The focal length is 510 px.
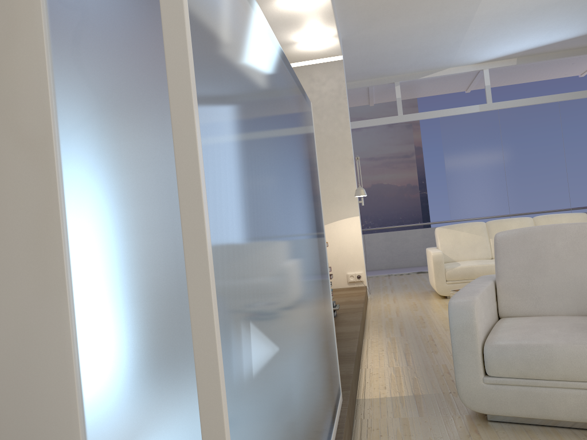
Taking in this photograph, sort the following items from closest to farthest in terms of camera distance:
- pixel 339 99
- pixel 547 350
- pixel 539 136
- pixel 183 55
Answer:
1. pixel 183 55
2. pixel 547 350
3. pixel 339 99
4. pixel 539 136

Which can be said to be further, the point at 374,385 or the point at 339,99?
the point at 339,99

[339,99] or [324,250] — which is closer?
[324,250]

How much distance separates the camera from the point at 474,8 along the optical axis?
6511 millimetres

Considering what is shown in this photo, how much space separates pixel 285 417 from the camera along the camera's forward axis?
1.12 m

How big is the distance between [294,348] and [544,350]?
1416mm

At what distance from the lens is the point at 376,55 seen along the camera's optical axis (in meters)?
7.96

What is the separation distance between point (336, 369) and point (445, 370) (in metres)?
1.25

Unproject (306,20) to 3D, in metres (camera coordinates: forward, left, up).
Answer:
(5.51, -0.15, 2.17)

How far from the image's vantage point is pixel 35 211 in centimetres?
77

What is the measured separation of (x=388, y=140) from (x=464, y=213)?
6944 millimetres

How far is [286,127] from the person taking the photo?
61.9 inches

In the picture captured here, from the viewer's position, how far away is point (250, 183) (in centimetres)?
102

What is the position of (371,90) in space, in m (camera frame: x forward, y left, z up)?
(9.58, -1.46, 2.45)

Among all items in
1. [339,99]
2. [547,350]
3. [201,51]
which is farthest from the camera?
[339,99]

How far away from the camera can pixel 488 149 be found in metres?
8.93

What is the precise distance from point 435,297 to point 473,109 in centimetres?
427

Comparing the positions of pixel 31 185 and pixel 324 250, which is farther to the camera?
pixel 324 250

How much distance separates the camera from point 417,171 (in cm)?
1662

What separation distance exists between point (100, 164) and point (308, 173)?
127 centimetres

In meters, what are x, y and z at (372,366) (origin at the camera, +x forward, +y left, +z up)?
(3.44, -0.53, -1.00)

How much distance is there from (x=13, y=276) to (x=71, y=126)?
24 cm

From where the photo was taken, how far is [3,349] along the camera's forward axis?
0.78 m
